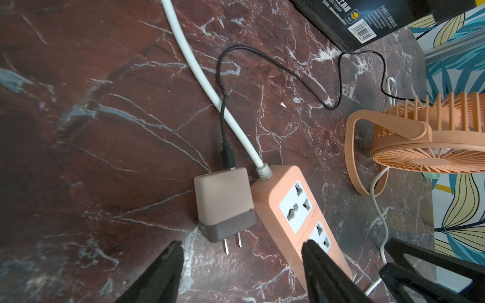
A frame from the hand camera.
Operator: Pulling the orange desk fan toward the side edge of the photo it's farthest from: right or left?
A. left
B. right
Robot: A.
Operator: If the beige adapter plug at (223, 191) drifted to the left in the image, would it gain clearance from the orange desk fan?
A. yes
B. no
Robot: A.
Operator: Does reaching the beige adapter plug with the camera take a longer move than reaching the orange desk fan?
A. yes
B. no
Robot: B.
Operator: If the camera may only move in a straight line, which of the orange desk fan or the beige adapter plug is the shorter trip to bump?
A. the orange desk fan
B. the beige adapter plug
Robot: B.
